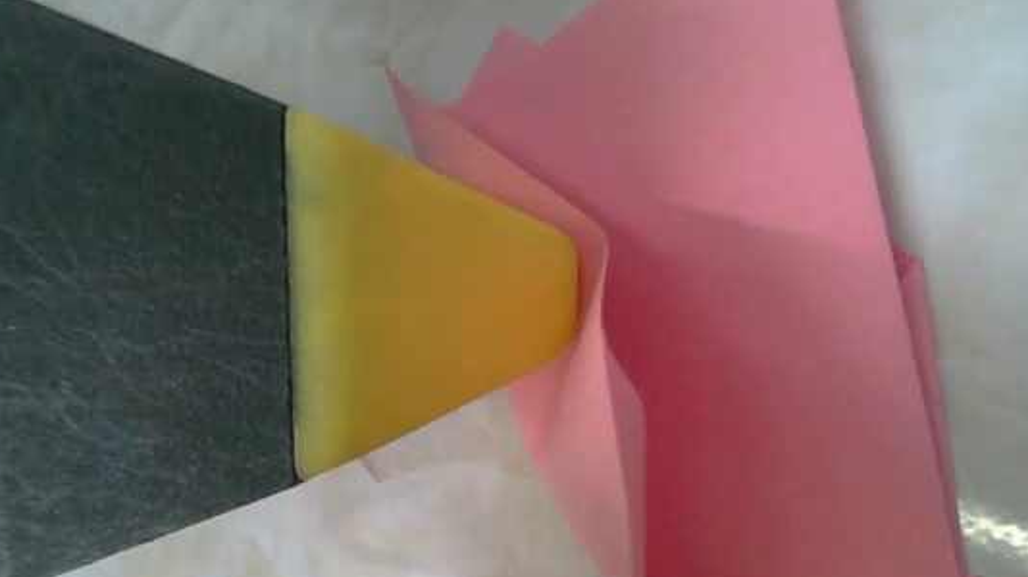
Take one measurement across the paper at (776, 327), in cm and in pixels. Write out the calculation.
Physical size ≈ 6.3 cm
Endpoints: (516, 404), (922, 285)
Size in pixels = √((922 - 516)² + (404 - 285)²) = 423 px
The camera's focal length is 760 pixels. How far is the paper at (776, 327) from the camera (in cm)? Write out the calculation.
Depth = focal length × physical size / size in pixels = 760 × 6.3 / 423 = 11.3 cm
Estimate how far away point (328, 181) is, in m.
0.06
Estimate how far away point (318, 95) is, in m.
0.19
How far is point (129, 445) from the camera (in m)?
0.06
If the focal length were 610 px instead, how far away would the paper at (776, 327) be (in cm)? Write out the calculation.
Depth = focal length × physical size / size in pixels = 610 × 6.3 / 423 = 9.1 cm
